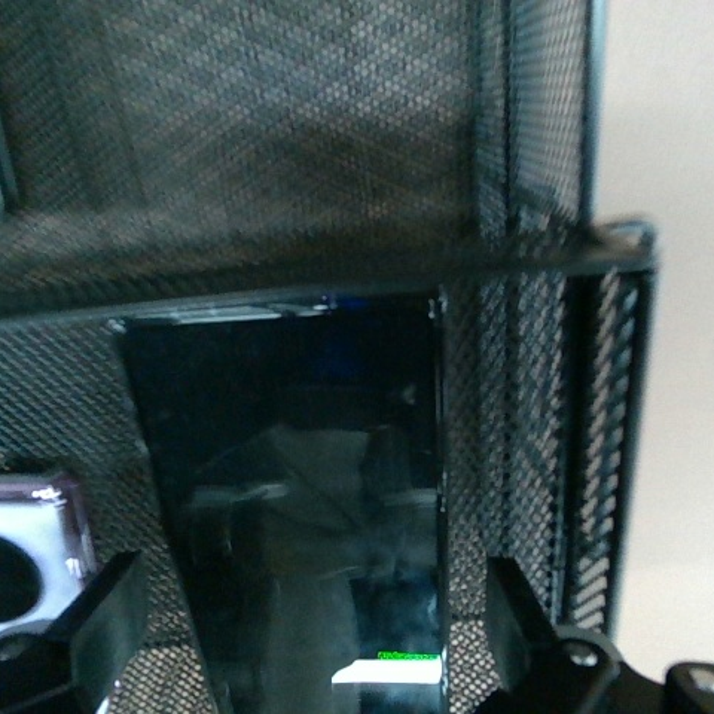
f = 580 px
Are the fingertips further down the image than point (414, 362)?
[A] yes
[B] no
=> [A]
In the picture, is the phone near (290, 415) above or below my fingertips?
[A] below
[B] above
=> [B]
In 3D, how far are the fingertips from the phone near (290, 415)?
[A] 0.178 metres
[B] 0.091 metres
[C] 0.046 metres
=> [C]
